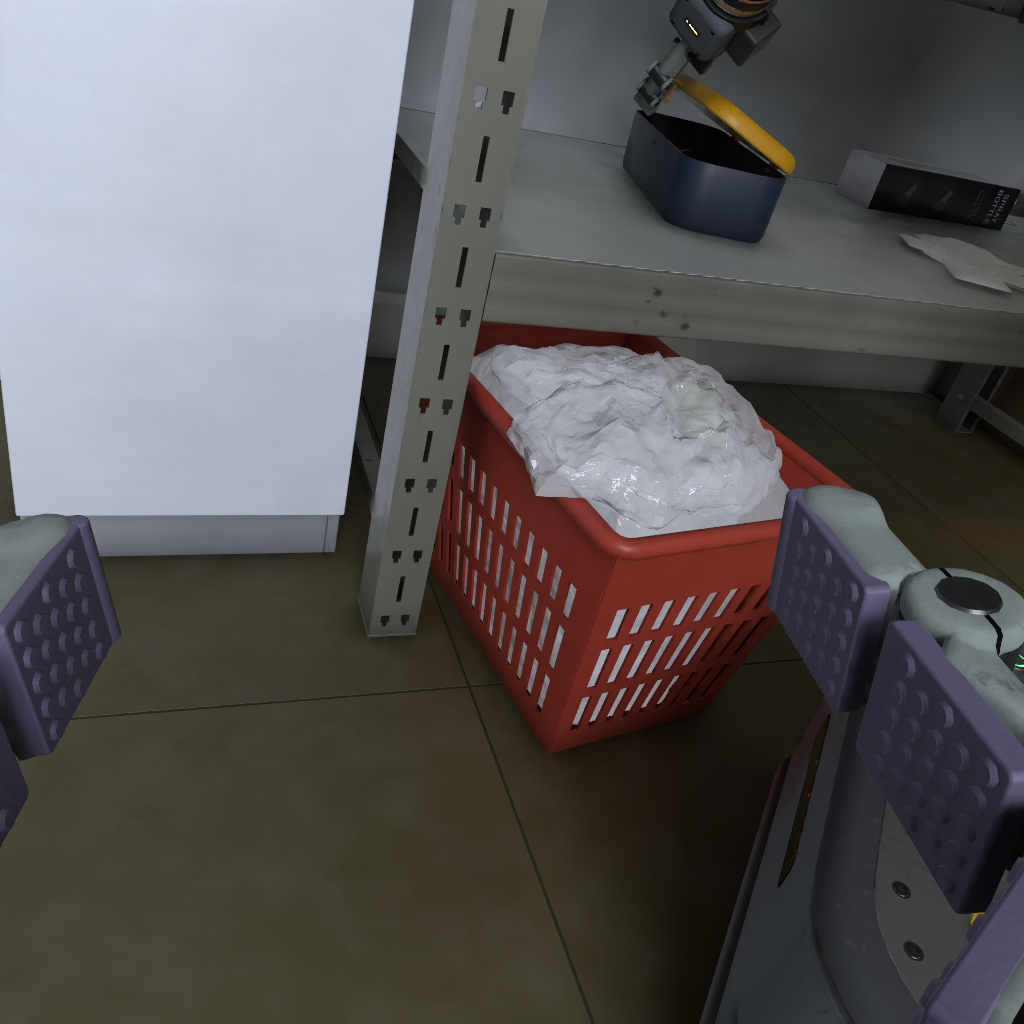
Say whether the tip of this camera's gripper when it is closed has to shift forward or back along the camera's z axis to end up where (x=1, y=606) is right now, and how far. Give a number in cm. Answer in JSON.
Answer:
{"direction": "back", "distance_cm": 3.0}

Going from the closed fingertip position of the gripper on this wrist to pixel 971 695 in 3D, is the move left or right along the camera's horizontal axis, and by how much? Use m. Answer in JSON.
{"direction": "right", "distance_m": 0.061}

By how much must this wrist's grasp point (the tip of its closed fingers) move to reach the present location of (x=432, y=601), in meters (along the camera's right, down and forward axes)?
(-0.069, 0.082, 0.729)

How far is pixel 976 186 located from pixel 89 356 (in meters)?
1.12

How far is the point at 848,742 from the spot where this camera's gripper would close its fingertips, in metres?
0.40

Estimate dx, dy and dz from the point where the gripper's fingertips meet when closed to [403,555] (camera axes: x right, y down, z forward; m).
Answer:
(-0.085, 0.031, 0.622)

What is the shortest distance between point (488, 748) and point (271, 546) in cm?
30.9

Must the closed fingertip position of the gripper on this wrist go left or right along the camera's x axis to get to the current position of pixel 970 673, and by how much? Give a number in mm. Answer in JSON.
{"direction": "right", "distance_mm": 62}

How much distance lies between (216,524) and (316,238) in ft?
0.99

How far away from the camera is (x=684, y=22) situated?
723 mm

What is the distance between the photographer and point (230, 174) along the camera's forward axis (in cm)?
64.1

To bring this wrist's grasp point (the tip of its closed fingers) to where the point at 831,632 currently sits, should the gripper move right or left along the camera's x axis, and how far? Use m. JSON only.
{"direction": "right", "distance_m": 0.056}

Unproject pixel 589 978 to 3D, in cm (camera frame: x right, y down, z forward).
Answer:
(5.2, 31.2, 58.1)

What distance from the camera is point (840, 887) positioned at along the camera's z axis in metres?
0.38

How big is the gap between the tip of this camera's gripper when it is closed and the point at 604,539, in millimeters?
427

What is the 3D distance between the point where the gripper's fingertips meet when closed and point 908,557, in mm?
68

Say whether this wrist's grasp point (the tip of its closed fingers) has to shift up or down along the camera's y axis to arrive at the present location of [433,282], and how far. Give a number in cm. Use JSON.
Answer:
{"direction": "up", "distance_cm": 17.2}

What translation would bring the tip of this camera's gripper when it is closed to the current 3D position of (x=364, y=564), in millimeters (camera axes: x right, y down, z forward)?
(-129, 42, 680)

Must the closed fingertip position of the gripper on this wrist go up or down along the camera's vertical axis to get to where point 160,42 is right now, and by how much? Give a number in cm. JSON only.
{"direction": "up", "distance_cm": 32.1}

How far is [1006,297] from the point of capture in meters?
0.88
